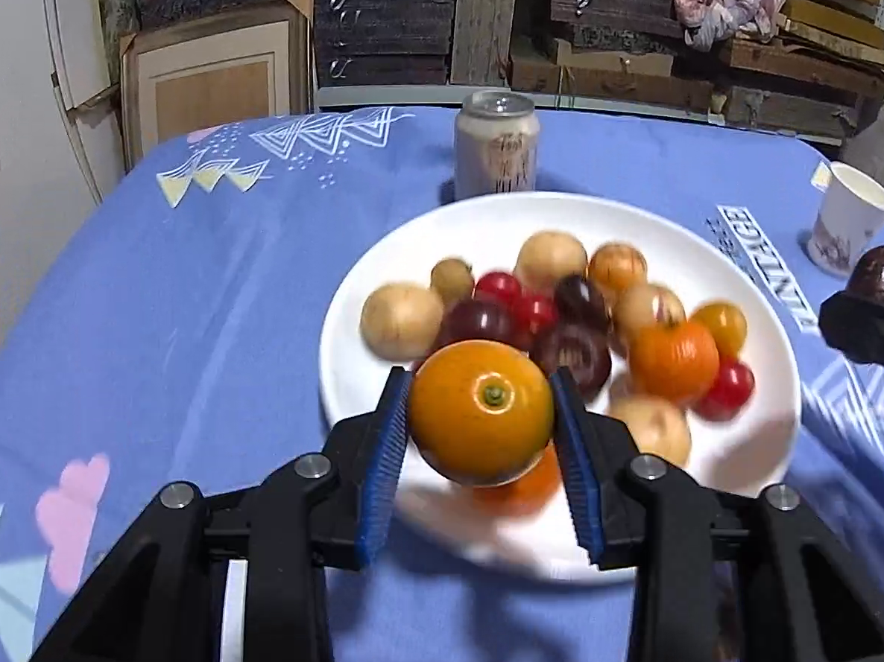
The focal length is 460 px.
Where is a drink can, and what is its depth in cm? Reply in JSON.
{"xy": [495, 154], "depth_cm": 31.8}
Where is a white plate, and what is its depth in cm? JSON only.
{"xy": [746, 292], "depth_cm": 25.4}
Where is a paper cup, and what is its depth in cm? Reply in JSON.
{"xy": [847, 217], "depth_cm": 28.7}
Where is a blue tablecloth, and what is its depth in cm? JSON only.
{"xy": [187, 299], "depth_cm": 27.4}
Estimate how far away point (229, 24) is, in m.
0.983
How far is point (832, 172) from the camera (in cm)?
29.6
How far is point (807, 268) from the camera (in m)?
0.325
